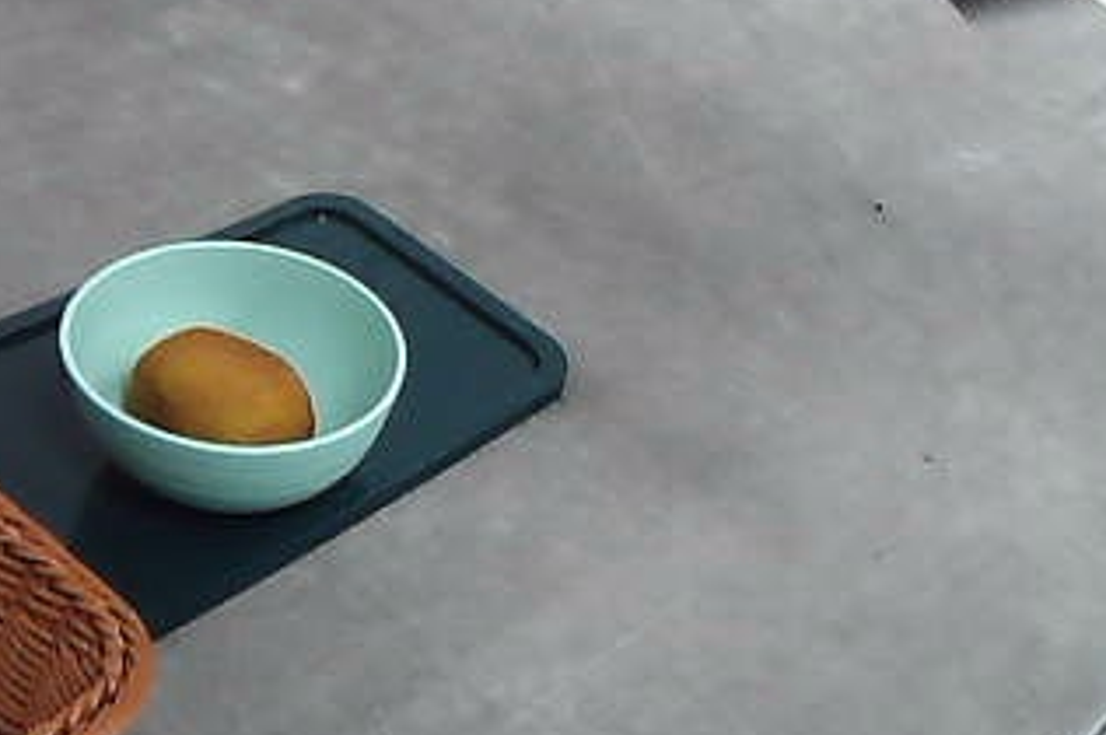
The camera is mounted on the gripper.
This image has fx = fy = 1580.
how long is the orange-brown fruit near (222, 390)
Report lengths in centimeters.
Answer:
The longest side of the orange-brown fruit near (222, 390) is approximately 6.8 centimeters.
